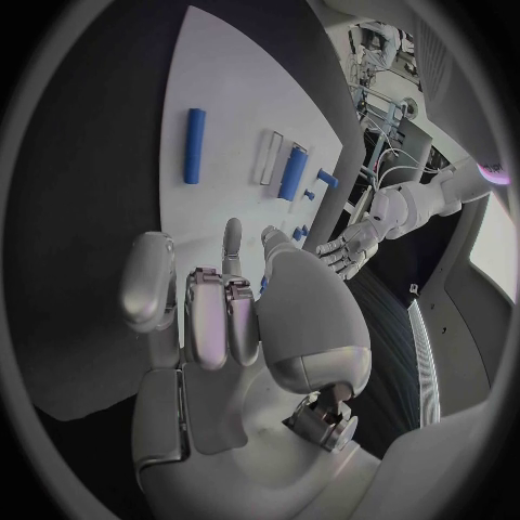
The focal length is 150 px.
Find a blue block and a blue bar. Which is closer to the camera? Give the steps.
Blue block: pixel (294, 172), depth: about 17.9 cm
Blue bar: pixel (196, 142), depth: about 9.3 cm
Depths: 9.3 < 17.9
Closer: blue bar
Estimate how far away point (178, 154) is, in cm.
10.1
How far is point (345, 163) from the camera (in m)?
0.365
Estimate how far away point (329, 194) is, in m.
0.391
